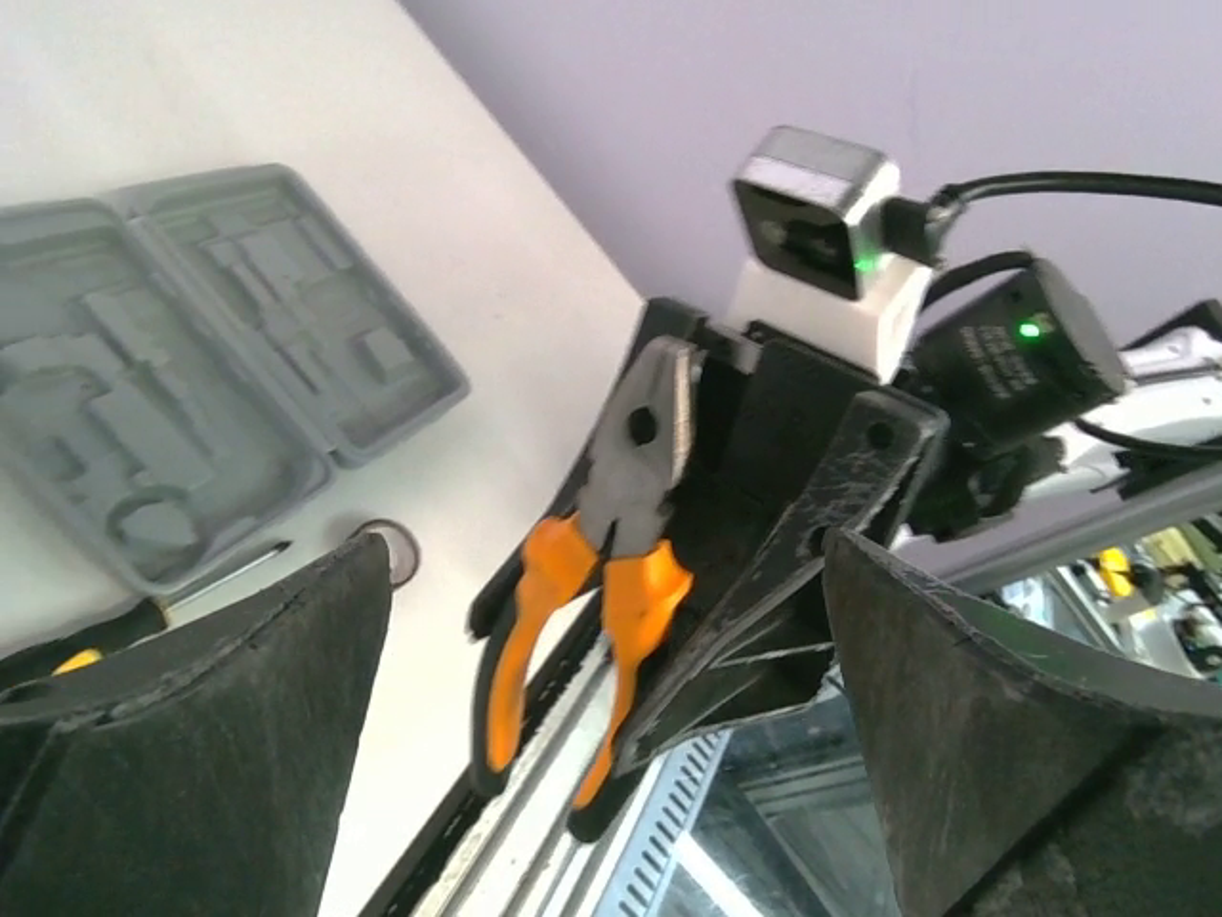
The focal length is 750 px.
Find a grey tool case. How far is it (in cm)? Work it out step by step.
Position in the image: (210, 352)
Endpoints: (82, 200), (293, 505)
Span in the image = √((293 − 82)² + (505 − 200)²) = 371 px
True span ≈ 20.4 cm
Distance = focal length × true span ÷ span in the image = 750 × 20.4 ÷ 371 = 41.2 cm
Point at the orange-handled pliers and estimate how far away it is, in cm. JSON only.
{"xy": [638, 449], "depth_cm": 18.5}
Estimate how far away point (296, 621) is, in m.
0.11
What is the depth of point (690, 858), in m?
0.49
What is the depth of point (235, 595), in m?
0.38
